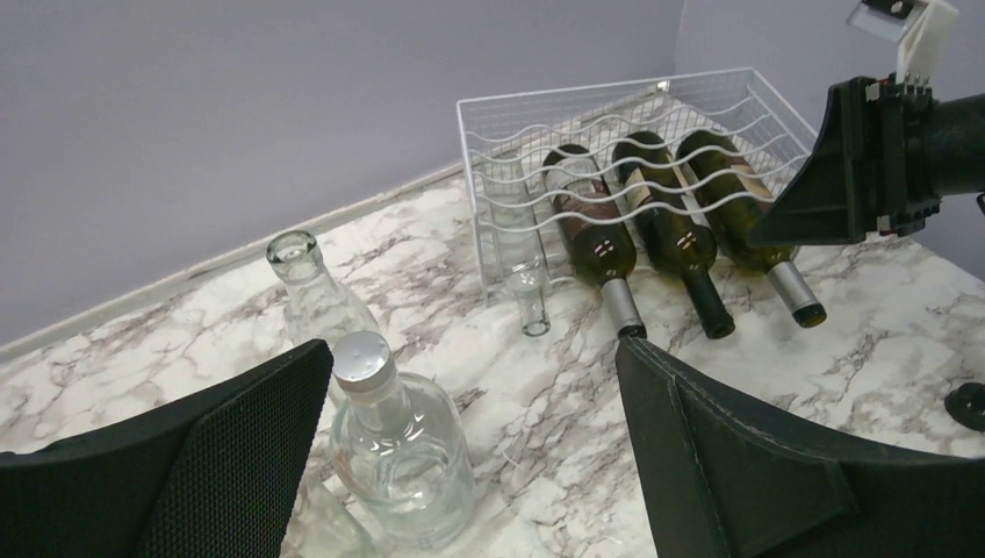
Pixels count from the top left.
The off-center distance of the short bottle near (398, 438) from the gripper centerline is 5.5 cm to the left.
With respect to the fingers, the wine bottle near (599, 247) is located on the right.
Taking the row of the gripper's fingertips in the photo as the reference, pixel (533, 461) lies below it.
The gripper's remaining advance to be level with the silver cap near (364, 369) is 5.6 cm.
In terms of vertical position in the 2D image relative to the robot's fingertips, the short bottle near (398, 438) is further down.
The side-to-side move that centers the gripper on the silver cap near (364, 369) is 6.3 cm to the left.
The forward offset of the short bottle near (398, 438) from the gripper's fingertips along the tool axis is 5.0 cm.
